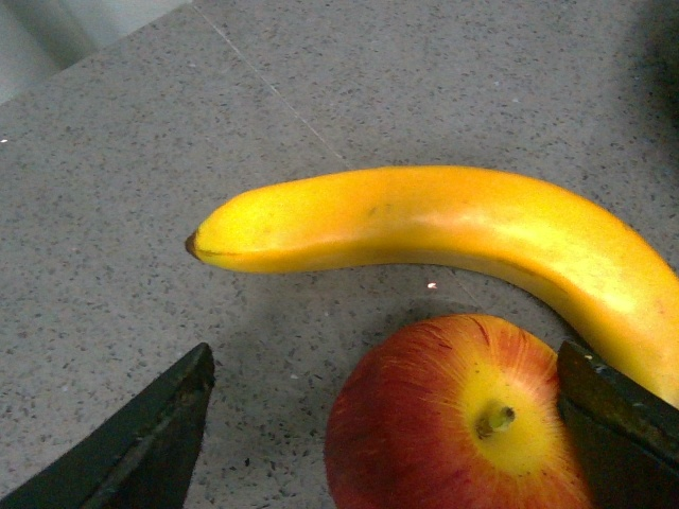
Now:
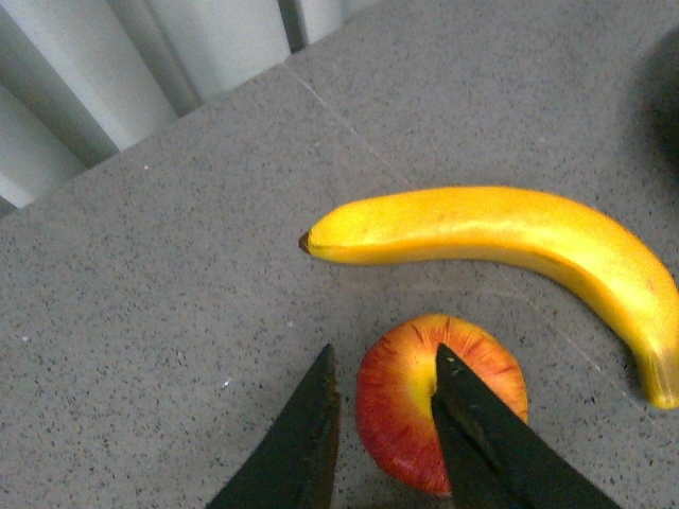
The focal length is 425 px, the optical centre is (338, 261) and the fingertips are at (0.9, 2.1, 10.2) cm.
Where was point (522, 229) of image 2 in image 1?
[485, 227]
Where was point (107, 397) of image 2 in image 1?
out of view
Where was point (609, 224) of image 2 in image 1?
[602, 219]
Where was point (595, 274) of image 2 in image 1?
[584, 289]
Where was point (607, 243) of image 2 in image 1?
[599, 248]
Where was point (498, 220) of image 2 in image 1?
[451, 214]
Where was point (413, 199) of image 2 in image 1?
[334, 187]
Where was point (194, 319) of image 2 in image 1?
[51, 350]
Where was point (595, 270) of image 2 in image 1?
[584, 285]
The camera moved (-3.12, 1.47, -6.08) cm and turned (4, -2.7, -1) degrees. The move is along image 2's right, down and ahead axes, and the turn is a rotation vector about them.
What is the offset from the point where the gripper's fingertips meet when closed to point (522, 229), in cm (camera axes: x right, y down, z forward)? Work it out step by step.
In image 1: (485, 227)
Lens distortion: small
With the camera's turn undone = (485, 227) rotated by (-4, 2.7, 1) degrees = (508, 259)
Shift in y = 259 − 229 = 30 px
Pixels from centre = 259 − 261 = -2 px
Depth = (focal length × move down − pixels from centre × move ahead) / shift = (425 × 1.47 − (-2) × (-6.08)) / 30 = (624.75 − 12.16) / 30 = 612.59 / 30 = 20.4 cm
Right of the camera = (x − centre x) × depth / focal length = (522 − 338) × 20.4 / 425 = 8.8 cm
Down from the camera = (y − centre y) × depth / focal length = (229 − 261) × 20.4 / 425 = -1.5 cm
From the fingertips = (right, down, depth) − fingertips = (8.8, -1.5, 20.4) − (0.9, 2.1, 10.2) = (7.9, -3.6, 10.2) cm
Between the fingers? no
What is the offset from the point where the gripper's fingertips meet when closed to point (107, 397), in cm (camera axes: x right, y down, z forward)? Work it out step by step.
In image 1: out of view, so can't triangulate
Estimated depth ≈ 22.3 cm
Right of the camera ≈ -12.3 cm
Down from the camera ≈ 7.2 cm
From the fingertips = (right, down, depth) − fingertips = (-12.3, 7.2, 22.3) − (0.9, 2.1, 10.2) = (-13.2, 5.1, 12.1) cm
Between the fingers? no
